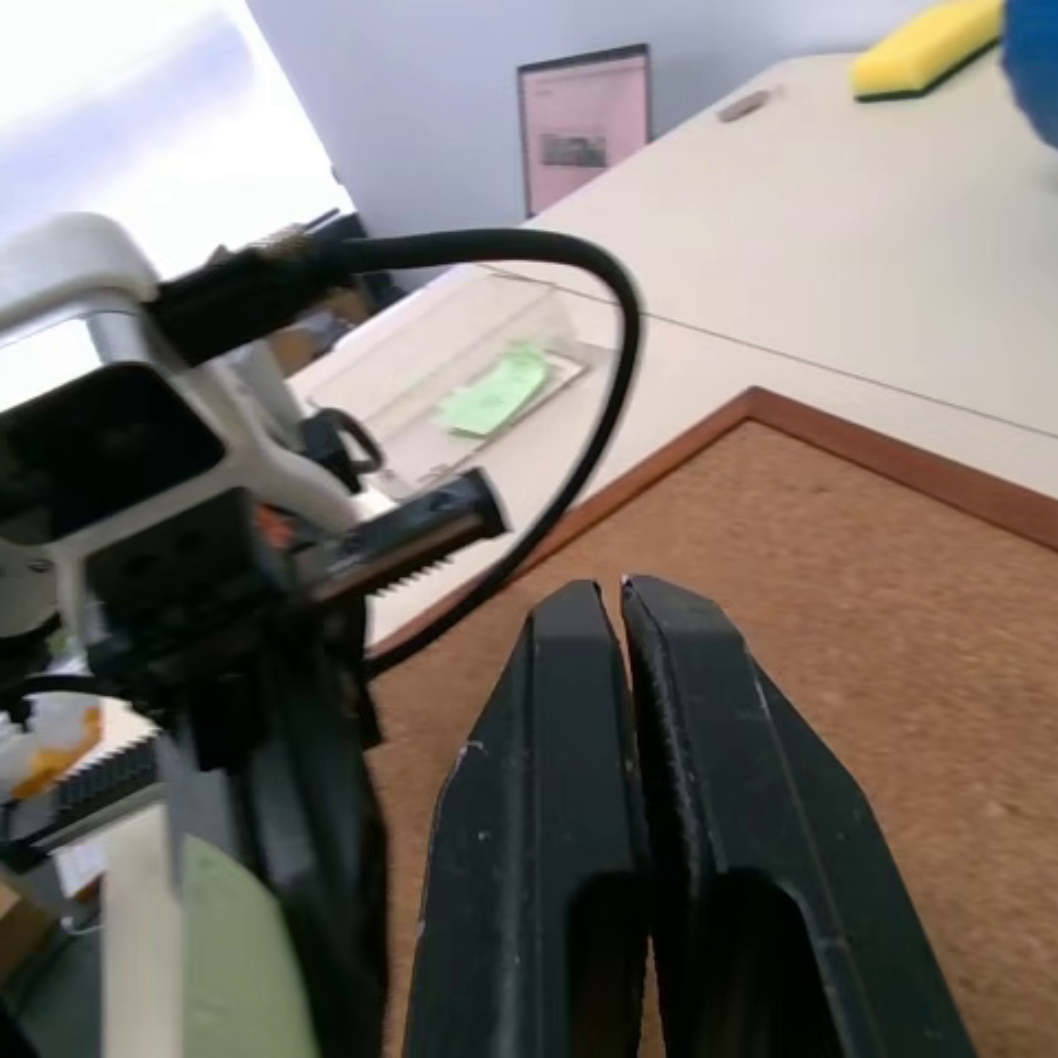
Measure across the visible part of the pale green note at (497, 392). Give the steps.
True size: about 7.0 cm
Edge pixels: (451, 430), (542, 357)
Size in pixels = sqrt((542 - 451)^2 + (430 - 357)^2) = 117 px
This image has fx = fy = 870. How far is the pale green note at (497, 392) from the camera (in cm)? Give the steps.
Depth = focal length * true size / size in pixels = 870 * 7.0 / 117 = 52.1 cm
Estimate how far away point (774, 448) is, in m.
0.356
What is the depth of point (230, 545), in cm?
15.8
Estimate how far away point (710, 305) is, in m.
0.515
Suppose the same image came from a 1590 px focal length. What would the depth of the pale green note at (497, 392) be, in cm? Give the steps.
Depth = focal length * true size / size in pixels = 1590 * 7.0 / 117 = 95.1 cm
